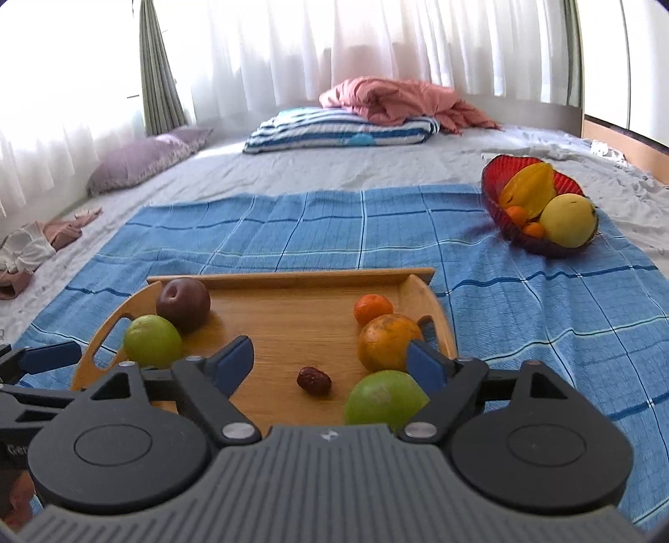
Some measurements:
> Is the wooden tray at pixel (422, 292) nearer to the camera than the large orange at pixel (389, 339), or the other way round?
large orange
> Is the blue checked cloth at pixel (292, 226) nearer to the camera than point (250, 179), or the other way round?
blue checked cloth at pixel (292, 226)
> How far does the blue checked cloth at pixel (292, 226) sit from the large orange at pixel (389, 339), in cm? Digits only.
32.5
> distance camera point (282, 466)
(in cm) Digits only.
4.7
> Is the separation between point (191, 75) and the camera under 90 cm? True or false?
false
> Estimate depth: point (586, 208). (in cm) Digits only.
31.7
